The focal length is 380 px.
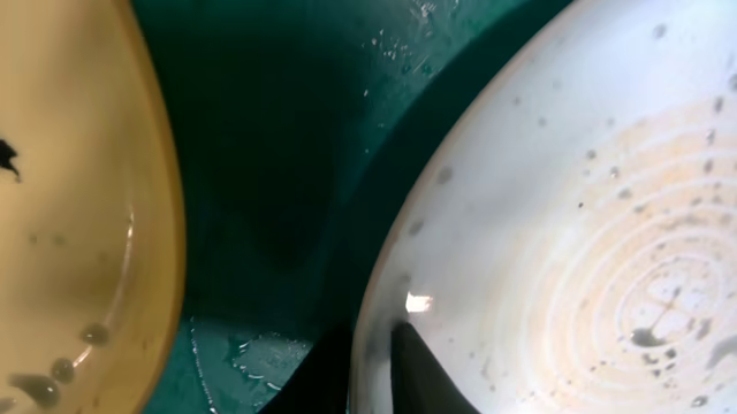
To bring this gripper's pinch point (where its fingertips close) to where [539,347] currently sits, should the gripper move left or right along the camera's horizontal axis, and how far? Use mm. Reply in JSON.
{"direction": "right", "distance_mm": 51}

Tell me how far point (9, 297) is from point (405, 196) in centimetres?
8.5

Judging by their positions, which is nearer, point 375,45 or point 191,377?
point 375,45

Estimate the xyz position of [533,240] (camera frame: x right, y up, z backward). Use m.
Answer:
(0.043, -0.009, -0.098)

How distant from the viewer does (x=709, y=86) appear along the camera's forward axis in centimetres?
8.9

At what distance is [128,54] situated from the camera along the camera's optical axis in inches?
2.59

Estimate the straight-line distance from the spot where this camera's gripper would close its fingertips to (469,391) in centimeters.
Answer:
3.9

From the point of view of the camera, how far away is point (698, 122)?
0.303 ft

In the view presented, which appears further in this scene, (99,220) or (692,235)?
(692,235)

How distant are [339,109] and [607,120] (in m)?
0.07

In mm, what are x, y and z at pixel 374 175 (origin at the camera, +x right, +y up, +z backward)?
(1, 7, -83)

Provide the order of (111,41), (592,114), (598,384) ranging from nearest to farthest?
(111,41) < (592,114) < (598,384)

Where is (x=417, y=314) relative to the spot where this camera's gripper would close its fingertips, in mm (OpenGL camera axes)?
(13, 6, -3)

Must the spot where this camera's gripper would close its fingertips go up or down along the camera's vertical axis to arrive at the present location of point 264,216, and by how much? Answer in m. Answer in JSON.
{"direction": "up", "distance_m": 0.032}

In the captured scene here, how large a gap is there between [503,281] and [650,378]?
7.2 cm

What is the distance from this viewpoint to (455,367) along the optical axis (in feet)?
0.35

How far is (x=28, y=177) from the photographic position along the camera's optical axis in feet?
0.22

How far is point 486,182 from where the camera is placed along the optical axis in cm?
8.9

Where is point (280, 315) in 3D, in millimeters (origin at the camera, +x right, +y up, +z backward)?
(-22, -26, -91)

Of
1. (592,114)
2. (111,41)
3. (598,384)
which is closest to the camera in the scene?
(111,41)

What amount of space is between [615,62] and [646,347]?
0.298 feet

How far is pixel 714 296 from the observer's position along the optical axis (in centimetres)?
11.4

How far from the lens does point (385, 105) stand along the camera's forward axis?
0.08 metres

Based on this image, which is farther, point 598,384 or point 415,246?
point 598,384

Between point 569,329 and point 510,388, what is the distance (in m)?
0.03

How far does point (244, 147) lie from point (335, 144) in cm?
1.9

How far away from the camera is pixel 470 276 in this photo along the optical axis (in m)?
0.10
